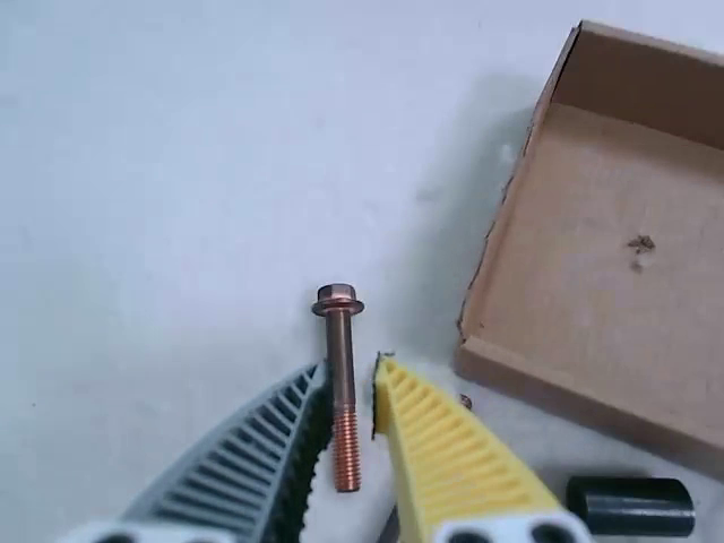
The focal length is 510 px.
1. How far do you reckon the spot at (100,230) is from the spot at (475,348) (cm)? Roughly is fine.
roughly 17 cm
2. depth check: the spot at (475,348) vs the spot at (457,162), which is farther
the spot at (457,162)
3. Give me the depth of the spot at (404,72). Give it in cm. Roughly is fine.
roughly 26 cm
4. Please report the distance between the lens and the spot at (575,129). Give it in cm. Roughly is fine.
roughly 24 cm
